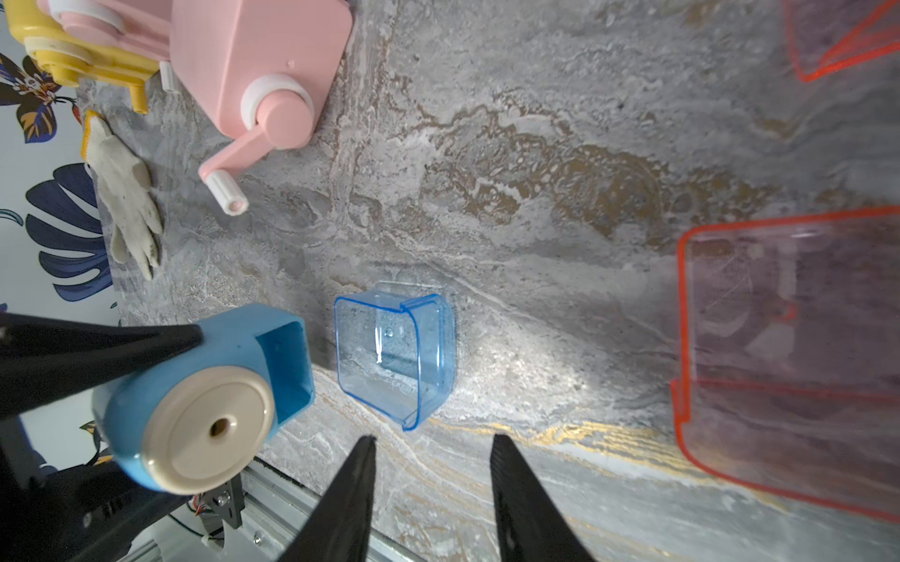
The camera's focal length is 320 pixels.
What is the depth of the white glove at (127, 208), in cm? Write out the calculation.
True size ≈ 20.0 cm
Endpoints: (102, 118), (148, 279)
Size in pixels = √((148 - 102)² + (279 - 118)²) = 167 px
Distance = focal length × true size / size in pixels = 320 × 20.0 / 167 = 38.3 cm
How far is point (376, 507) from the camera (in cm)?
20.9
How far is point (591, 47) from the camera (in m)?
0.109
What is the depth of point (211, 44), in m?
0.143
